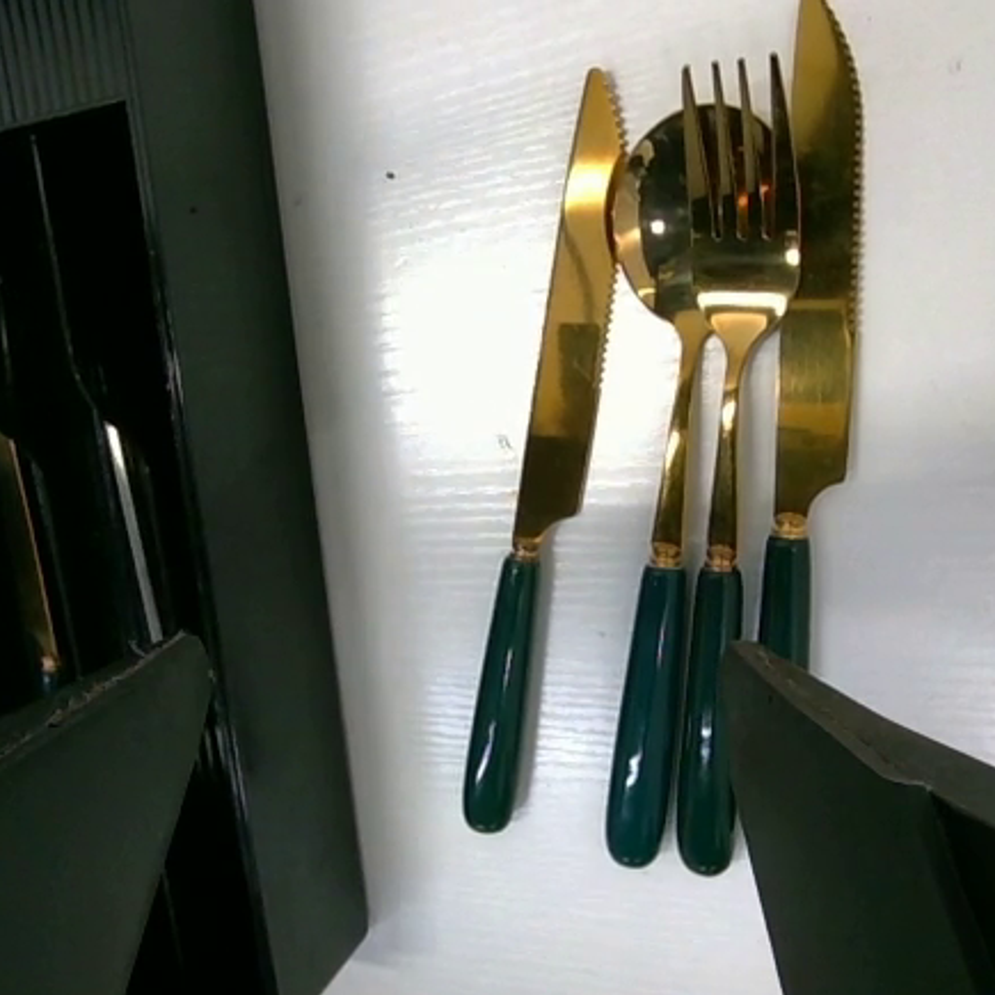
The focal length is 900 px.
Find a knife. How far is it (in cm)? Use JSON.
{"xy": [582, 280], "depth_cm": 21.6}
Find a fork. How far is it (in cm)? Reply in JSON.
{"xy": [744, 211], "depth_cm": 19.2}
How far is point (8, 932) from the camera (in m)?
0.09
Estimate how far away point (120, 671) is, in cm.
12.3
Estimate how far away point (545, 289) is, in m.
0.22
